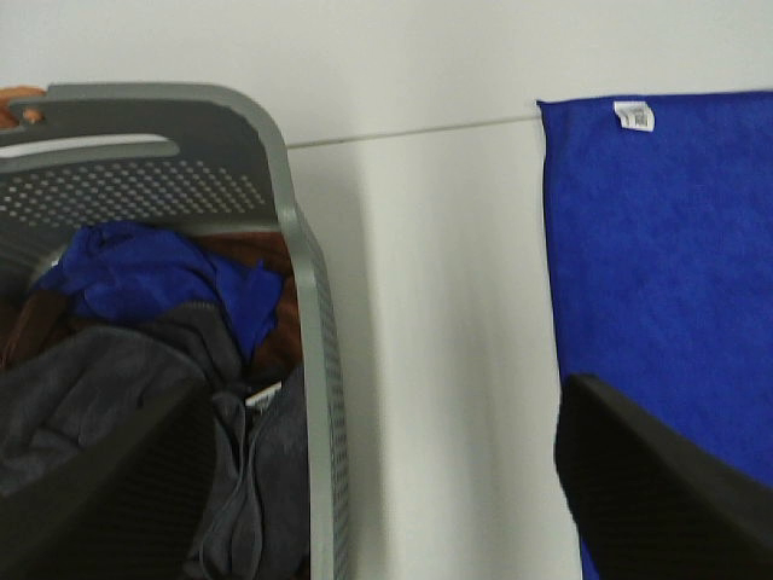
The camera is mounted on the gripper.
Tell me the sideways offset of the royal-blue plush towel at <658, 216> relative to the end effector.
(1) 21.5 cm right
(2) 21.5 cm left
(1) 21.5 cm right
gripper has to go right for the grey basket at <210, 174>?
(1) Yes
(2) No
(2) No
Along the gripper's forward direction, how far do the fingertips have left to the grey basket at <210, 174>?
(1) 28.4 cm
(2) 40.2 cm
(1) 28.4 cm
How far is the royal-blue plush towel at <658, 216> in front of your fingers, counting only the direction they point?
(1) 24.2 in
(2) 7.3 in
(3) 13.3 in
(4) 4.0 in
(3) 13.3 in
